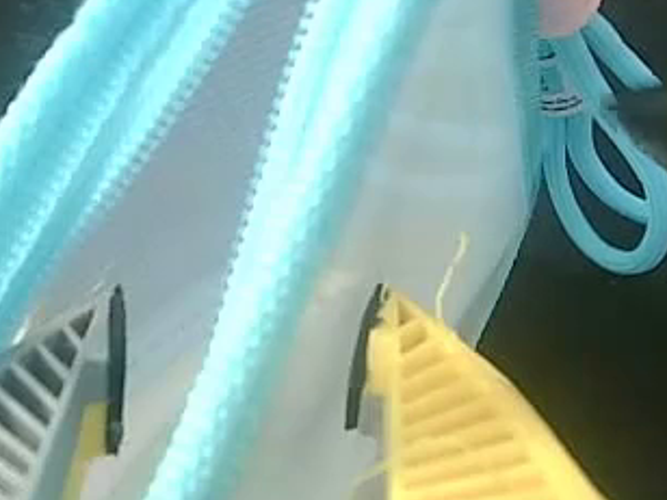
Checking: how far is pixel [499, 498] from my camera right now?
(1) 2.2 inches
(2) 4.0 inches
2
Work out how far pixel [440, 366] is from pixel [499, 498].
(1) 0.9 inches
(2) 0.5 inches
1
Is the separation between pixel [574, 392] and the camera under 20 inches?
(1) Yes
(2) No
1
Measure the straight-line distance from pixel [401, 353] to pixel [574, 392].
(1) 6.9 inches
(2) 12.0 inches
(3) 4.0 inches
1
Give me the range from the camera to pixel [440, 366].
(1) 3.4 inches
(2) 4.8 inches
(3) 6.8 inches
2
